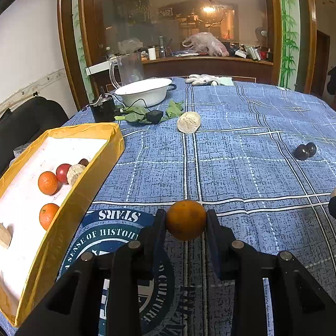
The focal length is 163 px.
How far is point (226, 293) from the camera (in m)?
0.101
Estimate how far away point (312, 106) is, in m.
0.372
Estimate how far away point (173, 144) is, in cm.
25.1
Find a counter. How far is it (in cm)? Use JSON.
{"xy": [240, 165], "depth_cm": 20.8}
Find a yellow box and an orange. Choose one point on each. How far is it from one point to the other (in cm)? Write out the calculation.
Yellow box: at (82, 193), depth ≈ 15.3 cm
Orange: at (186, 220), depth ≈ 10.7 cm
Difference across the image ≈ 11.6 cm
Depth difference = 15.3 − 10.7 = 4.6 cm
Total distance = √(difference across the image² + depth difference²) = √(11.6² + 4.6²) = 12.5 cm
